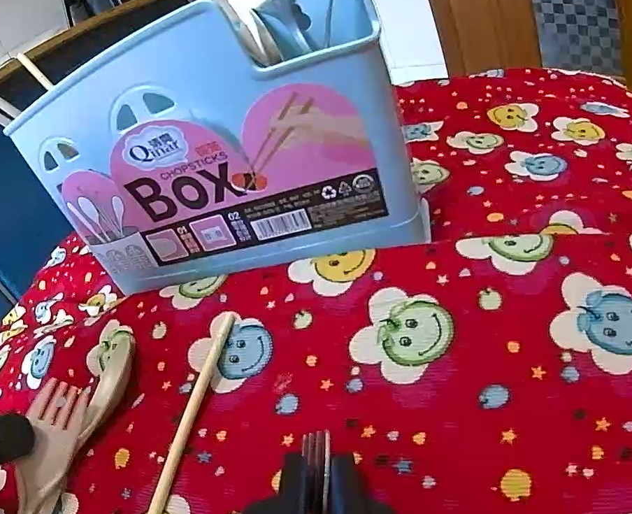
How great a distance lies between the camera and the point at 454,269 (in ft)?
0.522

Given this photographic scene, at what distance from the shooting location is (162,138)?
0.170 meters

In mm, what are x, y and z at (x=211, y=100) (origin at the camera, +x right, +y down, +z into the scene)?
(-40, -64, 159)

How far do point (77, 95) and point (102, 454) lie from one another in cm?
15.9

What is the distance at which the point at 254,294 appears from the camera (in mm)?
194

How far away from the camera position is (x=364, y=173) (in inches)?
6.98

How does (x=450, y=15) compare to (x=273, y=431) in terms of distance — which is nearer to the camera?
(x=273, y=431)

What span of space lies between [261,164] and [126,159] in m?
0.063

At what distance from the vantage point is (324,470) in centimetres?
11.0

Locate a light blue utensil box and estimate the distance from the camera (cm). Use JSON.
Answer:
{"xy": [230, 181], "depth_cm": 18.2}

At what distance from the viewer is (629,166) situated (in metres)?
0.199

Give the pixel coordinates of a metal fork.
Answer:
(315, 450)

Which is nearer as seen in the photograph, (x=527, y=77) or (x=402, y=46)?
(x=527, y=77)

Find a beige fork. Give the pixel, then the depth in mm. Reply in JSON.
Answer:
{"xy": [55, 408], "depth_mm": 158}

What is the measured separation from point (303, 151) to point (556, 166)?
157 millimetres

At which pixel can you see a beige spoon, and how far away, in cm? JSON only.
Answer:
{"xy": [115, 373], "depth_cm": 18.1}

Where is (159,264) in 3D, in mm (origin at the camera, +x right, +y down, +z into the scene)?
(-84, 2, 223)

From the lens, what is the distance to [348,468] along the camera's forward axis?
3.98 inches

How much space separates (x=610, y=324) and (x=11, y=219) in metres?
0.717

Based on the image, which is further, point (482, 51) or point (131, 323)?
point (482, 51)

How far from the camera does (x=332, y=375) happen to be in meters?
0.150
